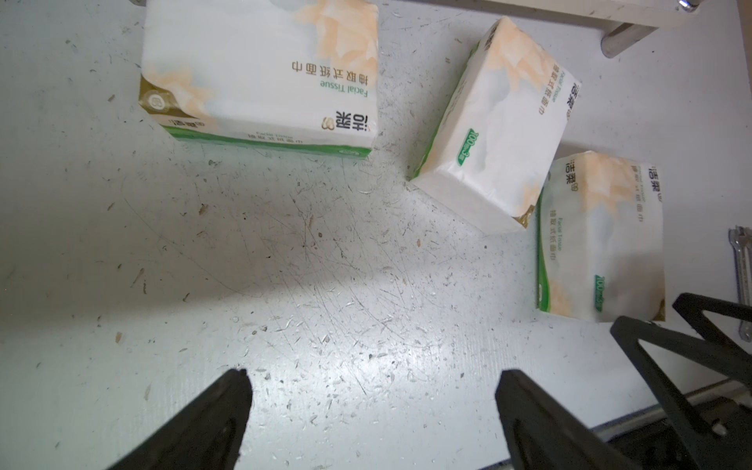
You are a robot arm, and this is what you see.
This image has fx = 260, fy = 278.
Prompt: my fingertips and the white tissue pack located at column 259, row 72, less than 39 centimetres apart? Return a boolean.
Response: true

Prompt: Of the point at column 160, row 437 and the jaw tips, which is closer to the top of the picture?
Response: the jaw tips

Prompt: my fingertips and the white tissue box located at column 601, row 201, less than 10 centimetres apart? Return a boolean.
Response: false

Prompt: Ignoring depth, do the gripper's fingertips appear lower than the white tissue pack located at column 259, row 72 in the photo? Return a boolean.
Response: true

